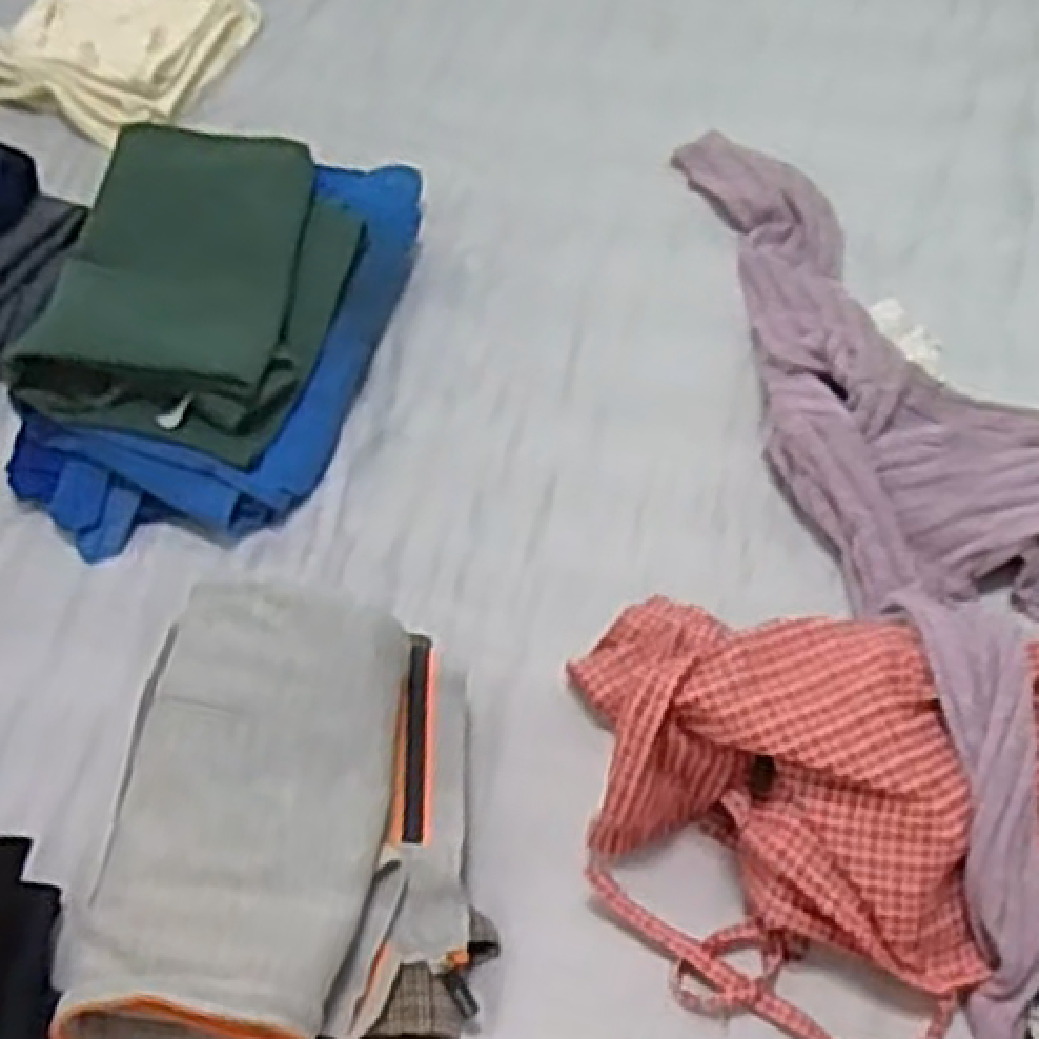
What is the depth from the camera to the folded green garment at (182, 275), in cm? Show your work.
Opposite edges: (278, 138), (129, 433)
True size across the line of sight ≈ 24.4 cm
Apparent size = sqrt((278 - 129)^2 + (433 - 138)^2) = 330 px
Focal length ≈ 1420 px
Depth = focal length * true size / apparent size = 1420 * 24.4 / 330 = 105.0 cm
